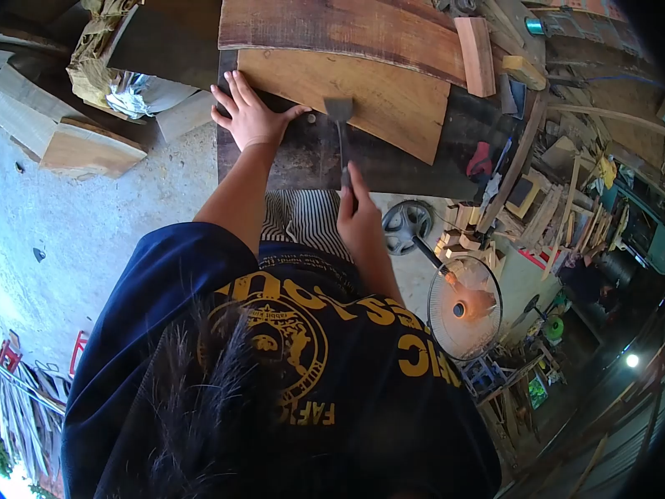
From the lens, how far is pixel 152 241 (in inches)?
8.14

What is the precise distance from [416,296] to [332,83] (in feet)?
6.495

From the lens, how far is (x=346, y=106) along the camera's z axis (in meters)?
0.392

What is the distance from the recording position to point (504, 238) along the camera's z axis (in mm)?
2044

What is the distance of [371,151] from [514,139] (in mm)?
467

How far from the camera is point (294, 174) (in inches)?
18.45

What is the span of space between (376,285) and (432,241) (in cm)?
155.4

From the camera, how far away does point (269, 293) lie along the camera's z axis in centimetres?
17.7

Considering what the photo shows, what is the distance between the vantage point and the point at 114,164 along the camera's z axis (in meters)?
0.801

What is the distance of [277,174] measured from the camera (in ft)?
1.506

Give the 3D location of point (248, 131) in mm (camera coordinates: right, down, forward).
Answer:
(-133, -193, 368)

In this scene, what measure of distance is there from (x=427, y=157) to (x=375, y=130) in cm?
13.9

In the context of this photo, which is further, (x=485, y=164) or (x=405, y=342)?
(x=485, y=164)

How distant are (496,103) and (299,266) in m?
0.635

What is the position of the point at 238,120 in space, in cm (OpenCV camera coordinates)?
(-14.9, -21.3, 35.9)

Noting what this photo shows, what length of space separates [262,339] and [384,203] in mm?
1406

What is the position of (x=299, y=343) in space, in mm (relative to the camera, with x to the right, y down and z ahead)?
(-20, 59, 153)

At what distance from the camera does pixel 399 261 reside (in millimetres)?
1796

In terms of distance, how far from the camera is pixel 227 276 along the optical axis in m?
0.183
